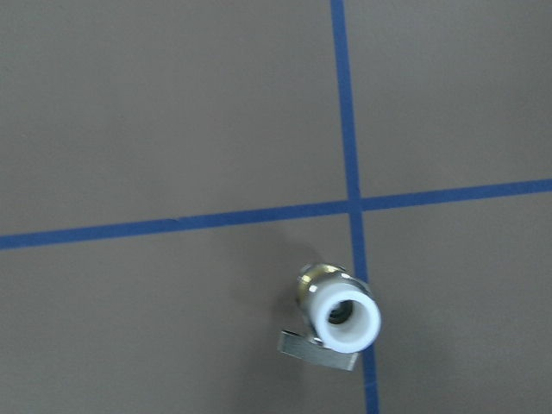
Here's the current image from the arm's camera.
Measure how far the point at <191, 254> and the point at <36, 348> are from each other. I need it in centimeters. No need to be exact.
about 13 centimeters
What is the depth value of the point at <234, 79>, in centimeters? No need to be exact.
about 30 centimeters
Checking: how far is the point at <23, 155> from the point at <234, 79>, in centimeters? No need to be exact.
about 16 centimeters
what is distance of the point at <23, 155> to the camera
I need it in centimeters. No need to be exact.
about 29 centimeters
